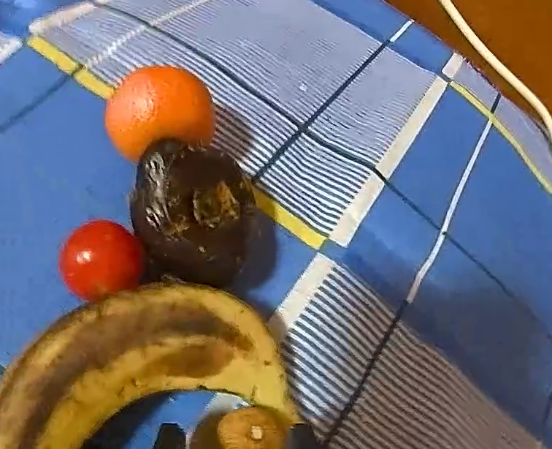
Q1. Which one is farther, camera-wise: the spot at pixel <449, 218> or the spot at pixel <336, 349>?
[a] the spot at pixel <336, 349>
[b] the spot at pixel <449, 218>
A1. [b] the spot at pixel <449, 218>

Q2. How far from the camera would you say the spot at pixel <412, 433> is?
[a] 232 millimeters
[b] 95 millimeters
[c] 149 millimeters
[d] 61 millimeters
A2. [c] 149 millimeters

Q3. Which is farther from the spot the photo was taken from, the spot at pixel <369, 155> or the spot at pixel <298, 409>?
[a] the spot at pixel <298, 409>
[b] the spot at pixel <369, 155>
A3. [b] the spot at pixel <369, 155>

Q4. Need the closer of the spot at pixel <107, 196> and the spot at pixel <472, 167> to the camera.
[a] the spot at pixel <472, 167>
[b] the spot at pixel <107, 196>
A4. [b] the spot at pixel <107, 196>

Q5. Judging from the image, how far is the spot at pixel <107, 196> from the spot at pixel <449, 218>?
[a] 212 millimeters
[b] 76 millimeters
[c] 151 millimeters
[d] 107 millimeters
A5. [c] 151 millimeters

